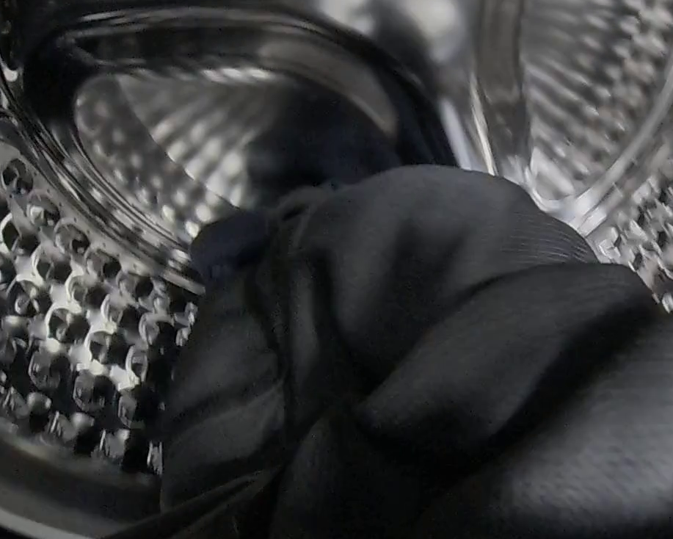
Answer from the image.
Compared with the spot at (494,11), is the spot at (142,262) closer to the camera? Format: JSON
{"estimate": false}
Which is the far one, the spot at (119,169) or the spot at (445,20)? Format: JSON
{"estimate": "spot at (119,169)"}
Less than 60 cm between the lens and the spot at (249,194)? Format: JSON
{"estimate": true}
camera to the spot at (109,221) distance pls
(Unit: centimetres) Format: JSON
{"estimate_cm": 26.0}
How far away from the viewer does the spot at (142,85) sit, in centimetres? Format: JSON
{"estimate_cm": 23.2}
